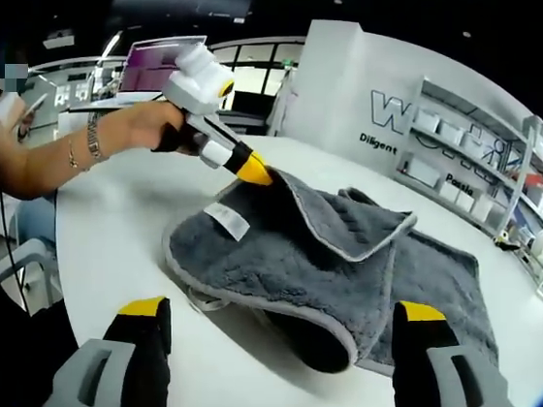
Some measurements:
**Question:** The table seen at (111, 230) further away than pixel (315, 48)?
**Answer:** No.

